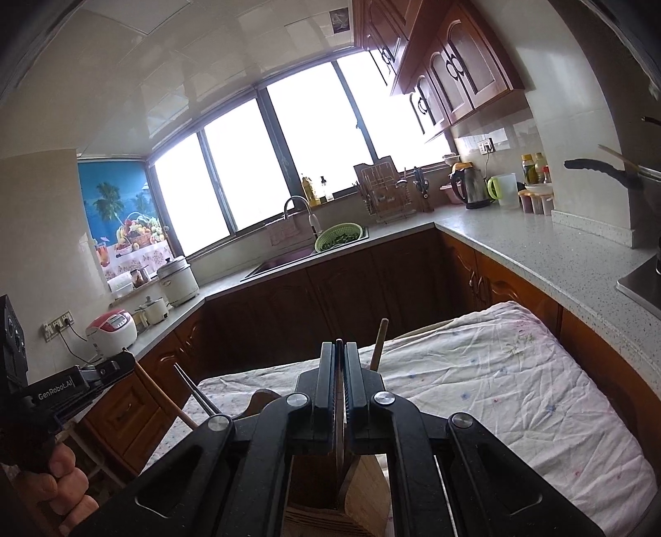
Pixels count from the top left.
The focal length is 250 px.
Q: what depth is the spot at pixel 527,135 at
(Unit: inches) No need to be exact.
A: Approximately 31 in.
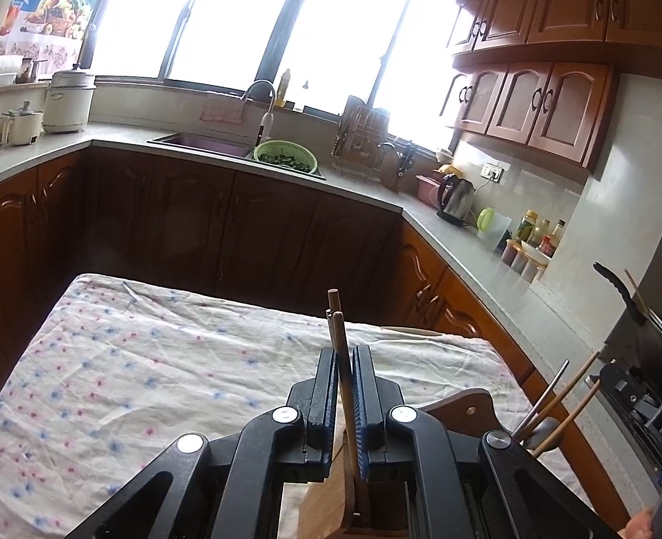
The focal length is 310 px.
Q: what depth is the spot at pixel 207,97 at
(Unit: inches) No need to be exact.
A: Approximately 57 in.
